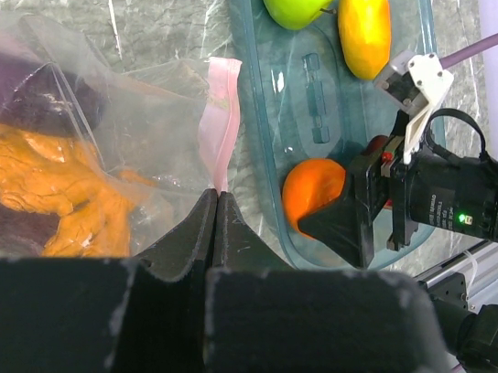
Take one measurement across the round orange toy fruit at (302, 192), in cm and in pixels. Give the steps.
Physical size ≈ 7.3 cm
Endpoints: (283, 208), (338, 164)
Size in pixels = √((338 − 283)² + (208 − 164)²) = 70 px
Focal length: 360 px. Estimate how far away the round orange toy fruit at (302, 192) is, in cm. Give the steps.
Depth = focal length × physical size / size in pixels = 360 × 7.3 / 70 = 37.5 cm
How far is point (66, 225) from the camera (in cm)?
24.6
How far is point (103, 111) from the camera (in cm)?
30.8
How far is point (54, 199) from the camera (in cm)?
24.3
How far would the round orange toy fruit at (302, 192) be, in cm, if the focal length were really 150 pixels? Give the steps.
Depth = focal length × physical size / size in pixels = 150 × 7.3 / 70 = 15.6 cm
